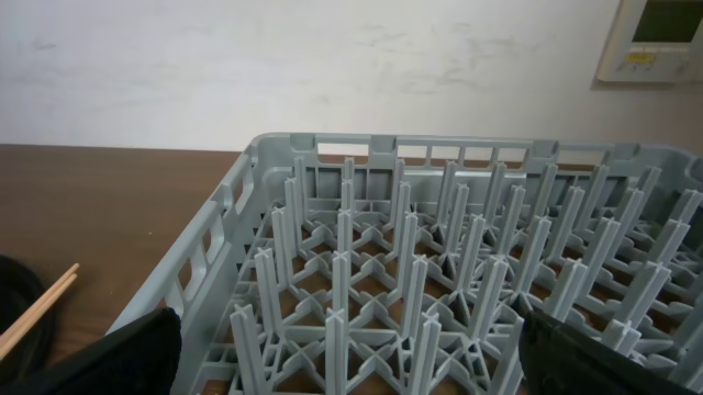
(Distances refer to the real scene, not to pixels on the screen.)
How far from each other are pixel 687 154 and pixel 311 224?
41.8 cm

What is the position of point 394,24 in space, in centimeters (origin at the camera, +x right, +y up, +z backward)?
(6.8, 25.2, -52.0)

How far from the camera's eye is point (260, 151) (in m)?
0.41

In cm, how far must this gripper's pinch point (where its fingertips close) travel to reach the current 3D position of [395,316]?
22.1

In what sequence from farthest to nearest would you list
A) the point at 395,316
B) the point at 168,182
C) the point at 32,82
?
the point at 32,82
the point at 168,182
the point at 395,316

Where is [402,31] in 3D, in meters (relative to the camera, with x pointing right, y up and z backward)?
(0.080, 0.243, -0.524)

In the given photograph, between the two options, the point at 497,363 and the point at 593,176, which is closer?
the point at 497,363

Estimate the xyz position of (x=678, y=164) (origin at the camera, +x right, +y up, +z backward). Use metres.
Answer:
(0.367, 0.036, -0.393)

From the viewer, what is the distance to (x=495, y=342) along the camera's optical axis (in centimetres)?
27.1

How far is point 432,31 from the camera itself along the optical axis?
1.711ft

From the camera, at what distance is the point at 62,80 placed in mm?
591

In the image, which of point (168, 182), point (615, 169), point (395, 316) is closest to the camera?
point (395, 316)

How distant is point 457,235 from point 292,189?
0.17 meters

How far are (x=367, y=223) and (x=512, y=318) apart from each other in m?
0.17

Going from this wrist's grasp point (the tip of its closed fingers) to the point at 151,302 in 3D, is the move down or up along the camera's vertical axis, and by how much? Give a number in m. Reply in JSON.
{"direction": "down", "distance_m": 0.024}

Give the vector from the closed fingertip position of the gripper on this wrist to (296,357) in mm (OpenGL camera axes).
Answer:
(-37, -78, -155)

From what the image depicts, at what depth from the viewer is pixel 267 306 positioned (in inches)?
10.28

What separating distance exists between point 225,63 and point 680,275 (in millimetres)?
632

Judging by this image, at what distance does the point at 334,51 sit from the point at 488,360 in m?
0.46

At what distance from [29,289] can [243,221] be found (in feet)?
0.67

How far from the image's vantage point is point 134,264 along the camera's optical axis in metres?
0.37

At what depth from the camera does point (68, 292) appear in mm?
335

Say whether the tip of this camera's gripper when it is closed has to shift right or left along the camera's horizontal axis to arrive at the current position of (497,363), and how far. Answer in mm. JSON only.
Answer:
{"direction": "right", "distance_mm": 109}

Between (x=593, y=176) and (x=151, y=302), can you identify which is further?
(x=593, y=176)

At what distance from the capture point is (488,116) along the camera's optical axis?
1.899 feet

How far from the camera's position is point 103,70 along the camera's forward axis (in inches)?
22.76

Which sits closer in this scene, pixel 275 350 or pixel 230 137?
pixel 275 350
